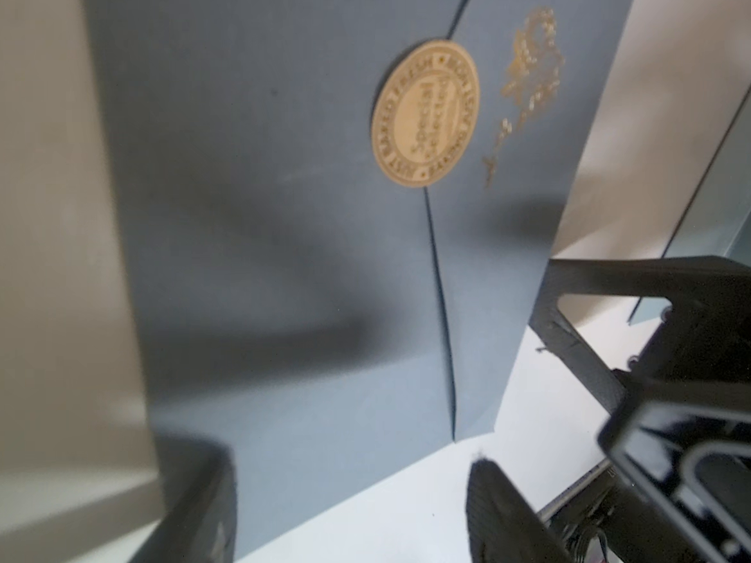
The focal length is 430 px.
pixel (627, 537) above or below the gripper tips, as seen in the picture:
below
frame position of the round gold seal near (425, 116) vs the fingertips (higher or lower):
higher
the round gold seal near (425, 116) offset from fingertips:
1.4 centimetres right, then 7.0 centimetres up, then 2.3 centimetres forward
